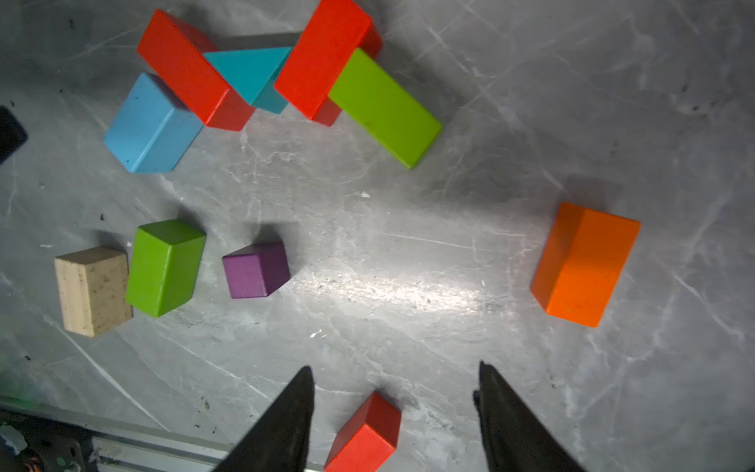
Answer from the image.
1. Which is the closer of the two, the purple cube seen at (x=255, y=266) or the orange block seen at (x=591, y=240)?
The orange block.
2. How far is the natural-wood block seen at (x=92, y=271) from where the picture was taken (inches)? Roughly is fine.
Roughly 8 in.
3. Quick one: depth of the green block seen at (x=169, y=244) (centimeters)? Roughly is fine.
Roughly 19 cm.
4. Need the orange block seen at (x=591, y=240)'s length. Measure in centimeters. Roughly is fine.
Roughly 6 cm.
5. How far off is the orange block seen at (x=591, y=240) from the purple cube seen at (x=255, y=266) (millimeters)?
Roughly 203 mm.
